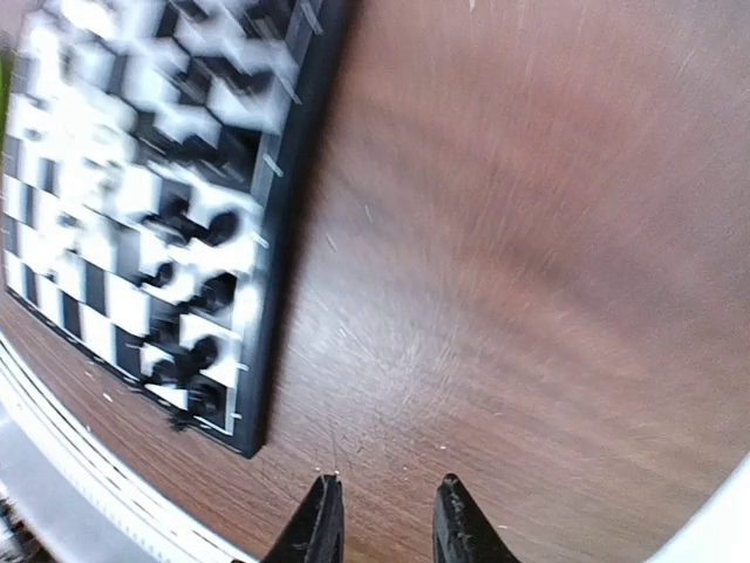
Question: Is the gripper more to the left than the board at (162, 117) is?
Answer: no

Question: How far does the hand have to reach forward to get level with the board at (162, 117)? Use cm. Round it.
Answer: Close to 12 cm.

